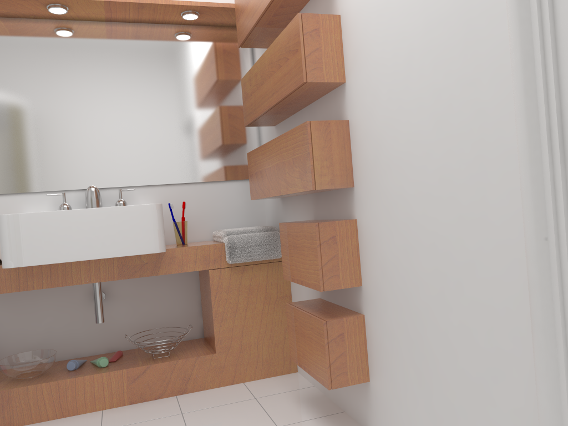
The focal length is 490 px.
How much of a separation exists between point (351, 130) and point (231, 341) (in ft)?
4.15

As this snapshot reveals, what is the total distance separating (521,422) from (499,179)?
548mm

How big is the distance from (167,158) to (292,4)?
1.10 metres

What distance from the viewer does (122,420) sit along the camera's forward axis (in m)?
2.13

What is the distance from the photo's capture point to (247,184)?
9.40ft

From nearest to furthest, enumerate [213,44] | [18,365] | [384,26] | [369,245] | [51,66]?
[384,26], [369,245], [18,365], [51,66], [213,44]

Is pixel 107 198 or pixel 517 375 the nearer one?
pixel 517 375

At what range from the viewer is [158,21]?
2.67m

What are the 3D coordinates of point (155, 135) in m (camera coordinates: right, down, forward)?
(-0.71, -0.42, 2.69)

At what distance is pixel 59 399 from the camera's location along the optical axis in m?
2.20

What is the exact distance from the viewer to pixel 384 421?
1.71 m

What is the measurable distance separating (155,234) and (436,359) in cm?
130

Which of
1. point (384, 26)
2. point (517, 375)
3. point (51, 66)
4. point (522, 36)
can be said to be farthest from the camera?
point (51, 66)

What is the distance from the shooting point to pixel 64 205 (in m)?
2.46

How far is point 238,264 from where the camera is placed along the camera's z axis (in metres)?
2.47

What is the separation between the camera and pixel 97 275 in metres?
2.26

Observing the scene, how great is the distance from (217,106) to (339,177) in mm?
1283

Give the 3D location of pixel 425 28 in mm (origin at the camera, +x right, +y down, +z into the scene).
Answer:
(379, -496, 1320)

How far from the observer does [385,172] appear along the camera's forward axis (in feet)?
5.17

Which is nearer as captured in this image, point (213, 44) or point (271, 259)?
point (271, 259)

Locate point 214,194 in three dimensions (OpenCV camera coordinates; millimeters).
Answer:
(-393, -106, 2803)

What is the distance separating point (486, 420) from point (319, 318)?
712mm

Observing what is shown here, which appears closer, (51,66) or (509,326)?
(509,326)
